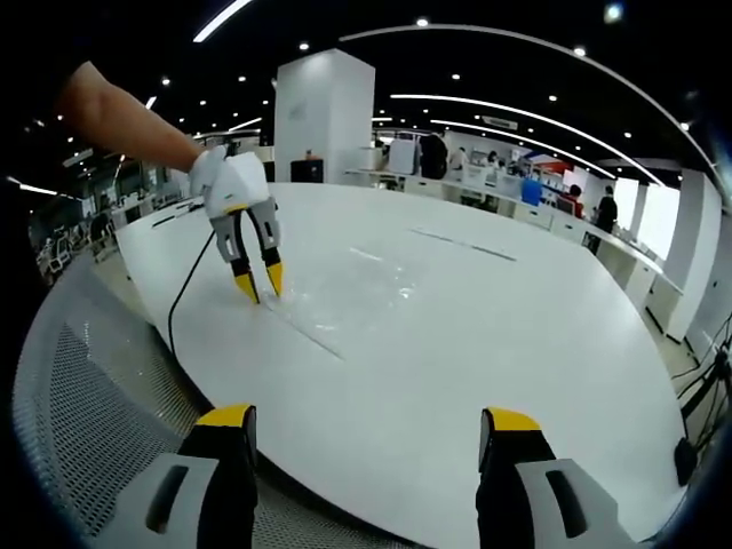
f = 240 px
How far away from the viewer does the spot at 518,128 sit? 375.8 cm
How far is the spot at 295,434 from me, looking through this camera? 16.5 cm
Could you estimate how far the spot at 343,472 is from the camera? 14.0 cm
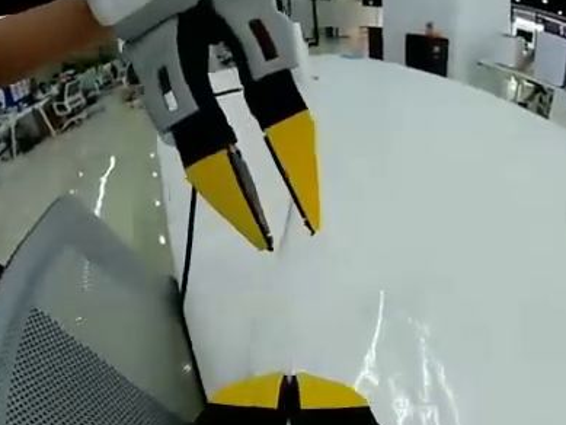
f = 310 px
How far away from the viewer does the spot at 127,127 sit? 369.5 cm
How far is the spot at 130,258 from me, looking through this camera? 31.8 cm
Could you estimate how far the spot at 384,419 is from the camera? 19.2 cm
